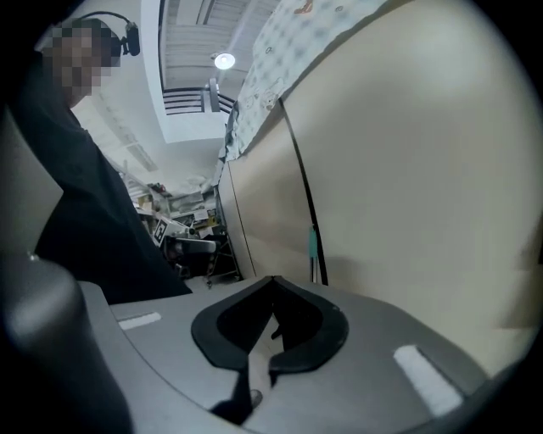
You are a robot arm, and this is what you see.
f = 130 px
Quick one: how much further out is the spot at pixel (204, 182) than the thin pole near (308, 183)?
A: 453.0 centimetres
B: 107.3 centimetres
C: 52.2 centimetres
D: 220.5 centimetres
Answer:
D
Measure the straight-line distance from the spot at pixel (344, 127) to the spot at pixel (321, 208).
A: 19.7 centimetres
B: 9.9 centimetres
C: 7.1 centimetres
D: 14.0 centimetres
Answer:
A
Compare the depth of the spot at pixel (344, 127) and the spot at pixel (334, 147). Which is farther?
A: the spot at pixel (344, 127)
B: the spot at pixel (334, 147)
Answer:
B
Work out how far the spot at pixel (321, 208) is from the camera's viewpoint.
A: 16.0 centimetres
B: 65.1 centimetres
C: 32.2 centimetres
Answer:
C
